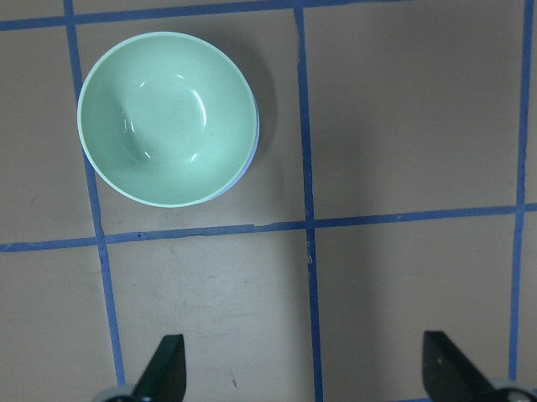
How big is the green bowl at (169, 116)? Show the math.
Actual size ≈ 15.8 cm
Opposite edges: (77, 119), (258, 119)
Size in pixels = 258 - 77 = 181 px
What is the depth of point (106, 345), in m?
0.47
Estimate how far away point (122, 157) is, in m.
0.39
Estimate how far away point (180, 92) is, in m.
0.41
